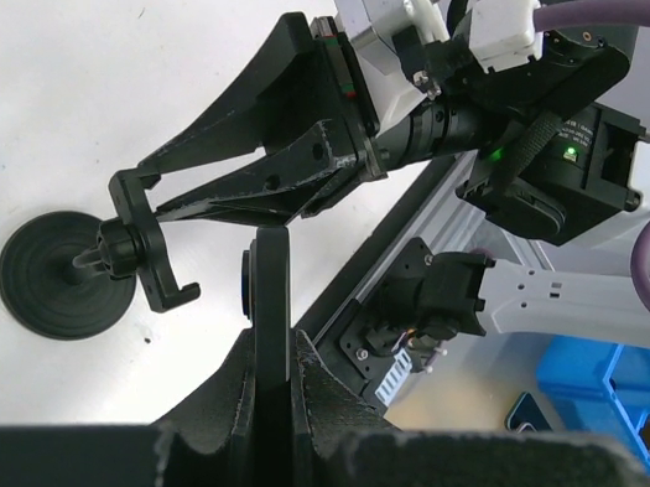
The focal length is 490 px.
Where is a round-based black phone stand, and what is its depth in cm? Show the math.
Pixel: (57, 276)
Opposite edges: (30, 222), (94, 333)
Size in the image = √((94 - 30)² + (333 - 222)²) = 128 px
True size ≈ 10.8 cm
Depth = focal length · true size / size in the image = 490 · 10.8 / 128 = 41.3 cm
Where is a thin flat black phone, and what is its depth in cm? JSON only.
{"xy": [273, 276], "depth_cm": 11.2}
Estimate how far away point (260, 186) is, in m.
0.245
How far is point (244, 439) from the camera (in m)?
0.071
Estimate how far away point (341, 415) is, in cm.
8.1
